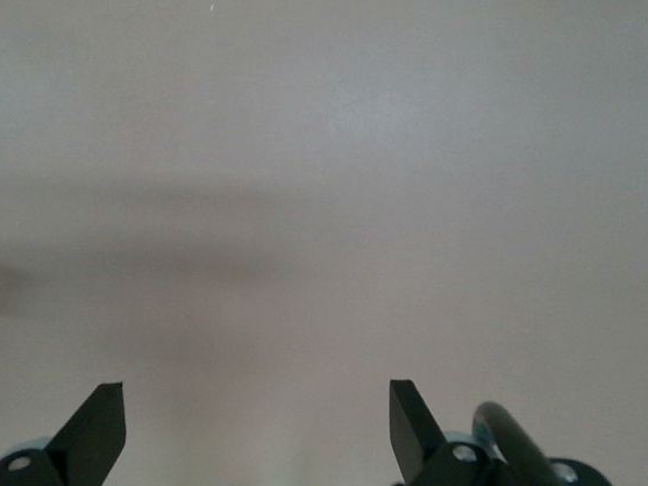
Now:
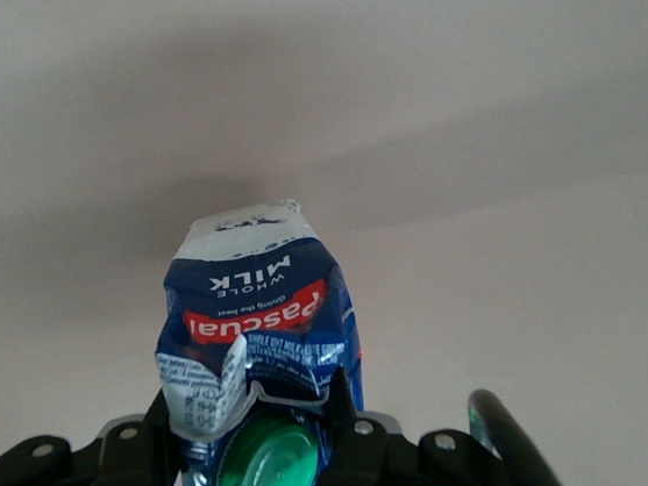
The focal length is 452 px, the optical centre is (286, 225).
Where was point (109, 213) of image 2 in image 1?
[160, 220]
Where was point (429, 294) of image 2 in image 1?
[358, 341]
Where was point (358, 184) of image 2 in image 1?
[329, 246]
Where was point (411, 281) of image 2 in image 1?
[347, 327]
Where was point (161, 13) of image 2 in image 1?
[243, 111]
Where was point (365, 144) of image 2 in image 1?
[340, 221]
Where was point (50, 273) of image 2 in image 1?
[97, 252]
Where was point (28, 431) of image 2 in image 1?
[5, 387]
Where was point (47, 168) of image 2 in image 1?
[132, 178]
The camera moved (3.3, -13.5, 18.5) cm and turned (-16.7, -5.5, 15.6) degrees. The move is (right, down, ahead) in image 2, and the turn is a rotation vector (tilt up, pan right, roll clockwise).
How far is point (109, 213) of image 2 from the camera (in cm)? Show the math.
Match in image 1: (160, 220)
Lens distortion: small
Corrected for the turn = (160, 220) rotated by (16.7, 5.5, -15.6) degrees = (187, 117)
Parallax in y = 117 - 213 = -96 px
Pixels from centre = 117 - 225 = -108 px
Depth = (focal length * move down - pixels from centre * move ahead) / parallax = (452 * (-13.5) - (-108) * 18.5) / (-96) = (-6102 - (-1998)) / (-96) = -4104 / (-96) = 42.8 cm
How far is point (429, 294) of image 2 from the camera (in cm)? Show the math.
Match in image 1: (358, 341)
Lens distortion: small
Corrected for the turn = (358, 341) rotated by (16.7, 5.5, -15.6) degrees = (412, 180)
Parallax in y = 180 - 294 = -114 px
Pixels from centre = 180 - 225 = -45 px
Depth = (focal length * move down - pixels from centre * move ahead) / parallax = (452 * (-13.5) - (-45) * 18.5) / (-114) = (-6102 - (-832.5)) / (-114) = -5269.5 / (-114) = 46.2 cm
